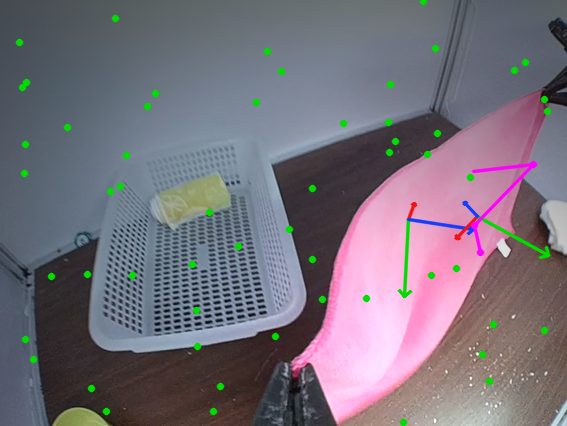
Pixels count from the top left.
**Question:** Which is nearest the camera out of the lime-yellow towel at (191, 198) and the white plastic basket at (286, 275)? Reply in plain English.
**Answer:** The white plastic basket is closest.

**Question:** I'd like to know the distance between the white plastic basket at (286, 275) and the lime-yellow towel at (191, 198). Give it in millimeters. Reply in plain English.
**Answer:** Looks like 225 mm.

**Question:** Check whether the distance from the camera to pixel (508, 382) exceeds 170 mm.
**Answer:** yes

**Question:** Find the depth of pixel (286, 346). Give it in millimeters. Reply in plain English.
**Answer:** It's about 379 mm away.

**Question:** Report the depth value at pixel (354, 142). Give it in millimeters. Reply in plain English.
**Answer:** Roughly 661 mm.

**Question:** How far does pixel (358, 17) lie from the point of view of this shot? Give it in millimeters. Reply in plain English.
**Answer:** The depth is 500 mm.

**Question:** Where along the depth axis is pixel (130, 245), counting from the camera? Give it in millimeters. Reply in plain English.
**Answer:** That's 423 mm.

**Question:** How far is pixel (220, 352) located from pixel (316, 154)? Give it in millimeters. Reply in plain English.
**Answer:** I'd say 443 mm.

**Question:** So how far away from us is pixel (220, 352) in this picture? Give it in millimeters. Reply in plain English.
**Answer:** It's about 373 mm away.

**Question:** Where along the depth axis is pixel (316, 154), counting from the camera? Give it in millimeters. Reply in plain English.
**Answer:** I'd estimate 635 mm.

